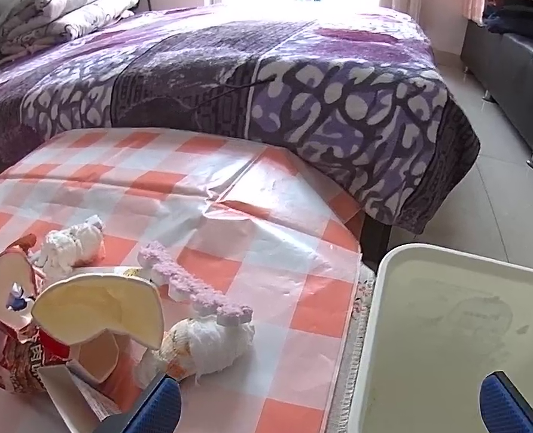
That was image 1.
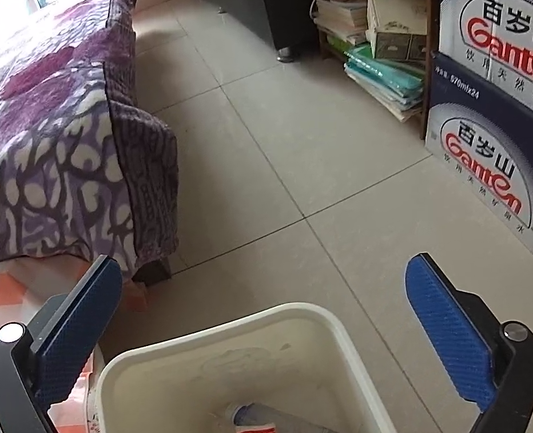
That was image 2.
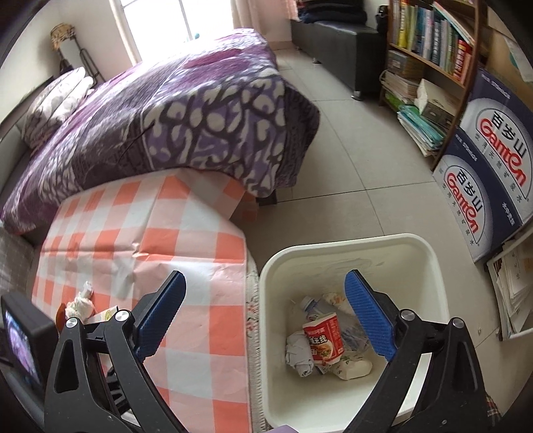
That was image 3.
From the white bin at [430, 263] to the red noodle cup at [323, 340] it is 21.6cm.
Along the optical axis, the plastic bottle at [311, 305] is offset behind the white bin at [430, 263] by 19.6cm.
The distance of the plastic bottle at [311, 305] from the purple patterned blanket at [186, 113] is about 43.9cm.
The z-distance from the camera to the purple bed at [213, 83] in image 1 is 53.4cm.
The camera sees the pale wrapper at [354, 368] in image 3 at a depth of 26.8cm.
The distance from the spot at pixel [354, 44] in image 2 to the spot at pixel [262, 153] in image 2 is 35.9cm.
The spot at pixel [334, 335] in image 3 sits 30.0cm from the camera.
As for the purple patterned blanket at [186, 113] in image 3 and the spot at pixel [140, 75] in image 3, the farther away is the spot at pixel [140, 75] in image 3.
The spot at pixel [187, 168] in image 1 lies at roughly 43.1cm from the camera.
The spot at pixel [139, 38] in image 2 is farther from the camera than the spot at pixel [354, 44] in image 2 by 73.7cm.
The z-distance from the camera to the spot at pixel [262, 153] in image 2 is 80.7cm.
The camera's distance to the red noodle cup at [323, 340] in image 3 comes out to 30.0cm.
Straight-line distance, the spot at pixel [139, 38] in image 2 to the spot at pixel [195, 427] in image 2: 169.5cm.
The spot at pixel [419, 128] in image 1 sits 45.9cm from the camera.
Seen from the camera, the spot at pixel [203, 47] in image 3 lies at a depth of 62.9cm.
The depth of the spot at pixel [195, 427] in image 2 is 39.6cm.
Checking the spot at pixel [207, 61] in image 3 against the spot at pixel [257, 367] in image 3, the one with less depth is the spot at pixel [257, 367] in image 3.
